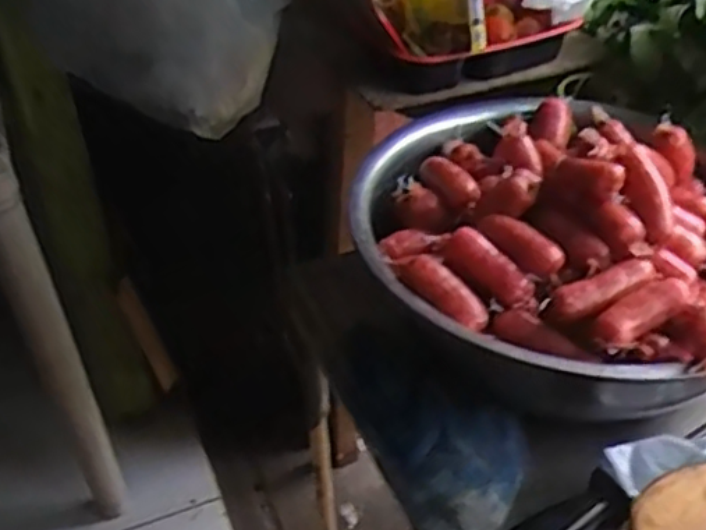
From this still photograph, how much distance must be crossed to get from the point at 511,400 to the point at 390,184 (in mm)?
241

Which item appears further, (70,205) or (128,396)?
(128,396)

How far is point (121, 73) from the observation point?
92.7 cm

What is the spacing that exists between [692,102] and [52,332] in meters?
0.838

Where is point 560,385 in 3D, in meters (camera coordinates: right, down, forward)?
(0.154, 0.089, 0.599)

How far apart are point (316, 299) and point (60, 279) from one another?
0.617 metres

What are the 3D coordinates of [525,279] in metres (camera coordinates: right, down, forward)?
(0.128, 0.011, 0.597)

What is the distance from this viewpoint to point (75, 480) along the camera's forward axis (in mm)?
1373

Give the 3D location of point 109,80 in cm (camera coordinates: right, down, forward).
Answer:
(-27.4, -20.7, 91.8)

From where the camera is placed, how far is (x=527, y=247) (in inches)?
23.90

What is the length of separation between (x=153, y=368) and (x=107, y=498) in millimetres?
223

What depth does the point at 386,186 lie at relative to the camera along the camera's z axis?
2.442 ft

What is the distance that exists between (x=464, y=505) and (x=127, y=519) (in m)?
0.929

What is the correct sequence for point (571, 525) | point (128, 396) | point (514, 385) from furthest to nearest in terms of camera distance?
point (128, 396) > point (514, 385) > point (571, 525)

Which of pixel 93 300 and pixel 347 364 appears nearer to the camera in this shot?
pixel 347 364

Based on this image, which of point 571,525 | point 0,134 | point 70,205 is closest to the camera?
point 571,525

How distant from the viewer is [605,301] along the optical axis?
569 mm

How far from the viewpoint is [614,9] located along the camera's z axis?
85.5cm

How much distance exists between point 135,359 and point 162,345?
53 mm

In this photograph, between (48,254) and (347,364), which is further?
(48,254)

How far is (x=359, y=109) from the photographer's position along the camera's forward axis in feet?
3.322

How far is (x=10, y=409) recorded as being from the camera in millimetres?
1549

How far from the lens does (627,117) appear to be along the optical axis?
848 mm
